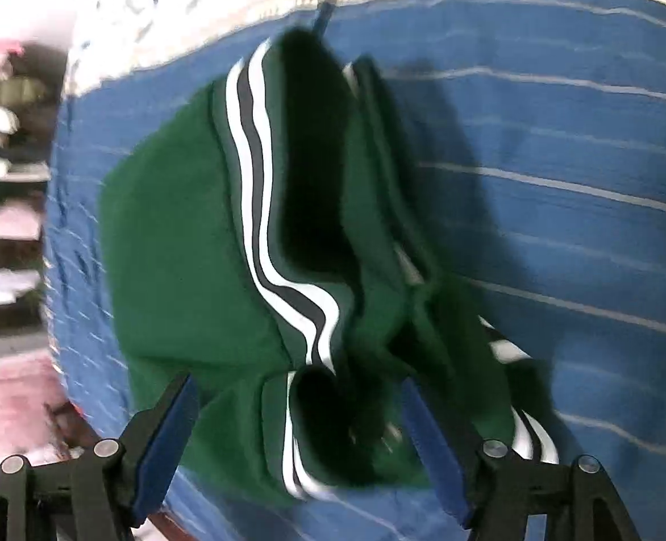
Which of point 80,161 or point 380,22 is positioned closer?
point 380,22

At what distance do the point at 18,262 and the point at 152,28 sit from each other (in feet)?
6.300

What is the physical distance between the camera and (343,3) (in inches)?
8.72

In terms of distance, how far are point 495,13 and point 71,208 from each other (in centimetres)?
80.7

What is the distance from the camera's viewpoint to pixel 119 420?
0.501 metres

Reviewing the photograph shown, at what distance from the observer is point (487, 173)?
0.600 ft

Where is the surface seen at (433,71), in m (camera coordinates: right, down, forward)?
(0.068, -0.129, 0.195)

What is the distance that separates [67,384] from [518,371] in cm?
103.6

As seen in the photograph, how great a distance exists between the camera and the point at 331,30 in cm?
23.1

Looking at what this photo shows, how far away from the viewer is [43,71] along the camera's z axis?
1.291 metres

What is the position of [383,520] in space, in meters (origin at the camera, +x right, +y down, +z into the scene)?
(0.046, 0.198, 0.226)

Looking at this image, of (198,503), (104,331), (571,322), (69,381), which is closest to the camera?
(571,322)

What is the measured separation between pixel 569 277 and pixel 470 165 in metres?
0.085

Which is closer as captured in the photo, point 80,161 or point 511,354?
point 511,354

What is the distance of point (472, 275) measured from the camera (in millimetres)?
191

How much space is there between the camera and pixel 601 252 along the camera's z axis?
0.148 m

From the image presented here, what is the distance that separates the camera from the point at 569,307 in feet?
0.521
